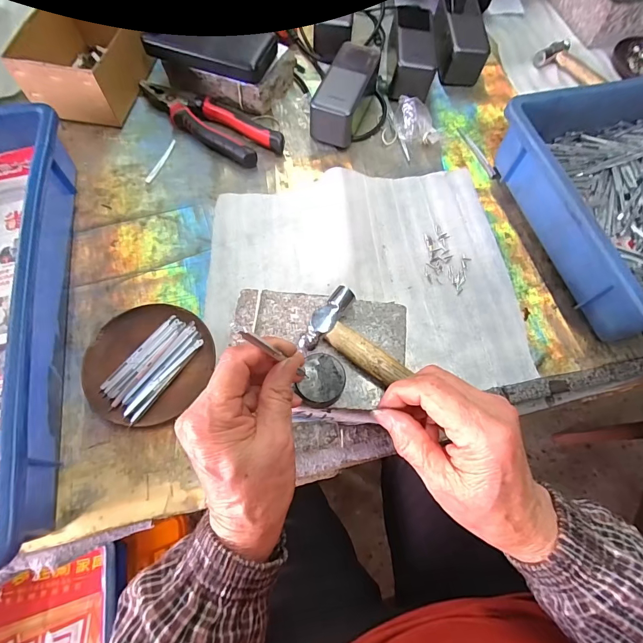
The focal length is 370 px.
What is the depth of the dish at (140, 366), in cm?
35.0
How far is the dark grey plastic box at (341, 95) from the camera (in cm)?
47.8
